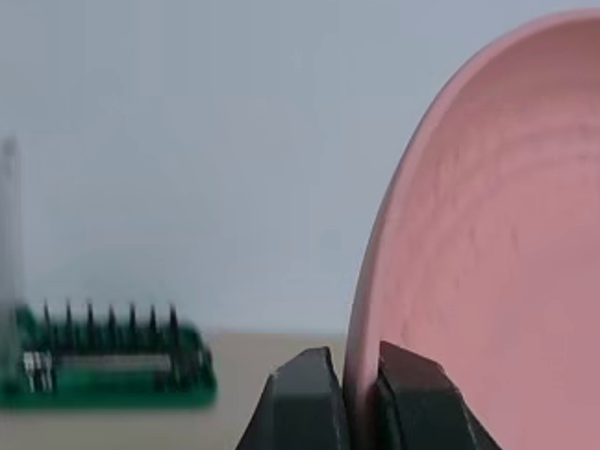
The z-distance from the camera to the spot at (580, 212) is 16.2 cm.
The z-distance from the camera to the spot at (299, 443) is 7.0 cm.
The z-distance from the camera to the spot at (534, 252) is 15.1 cm.
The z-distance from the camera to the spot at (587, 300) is 15.4 cm.
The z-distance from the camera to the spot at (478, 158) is 14.5 cm.
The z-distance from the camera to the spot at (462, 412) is 7.4 cm.
